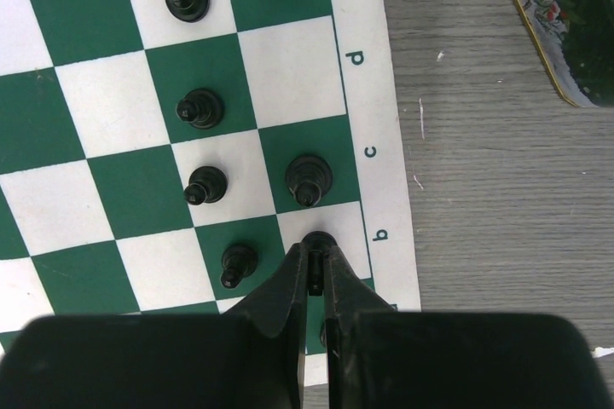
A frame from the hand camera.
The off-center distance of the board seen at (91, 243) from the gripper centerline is 10 cm to the left.
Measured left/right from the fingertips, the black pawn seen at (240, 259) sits 3 cm to the left.
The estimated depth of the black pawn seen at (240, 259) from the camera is 16 cm.
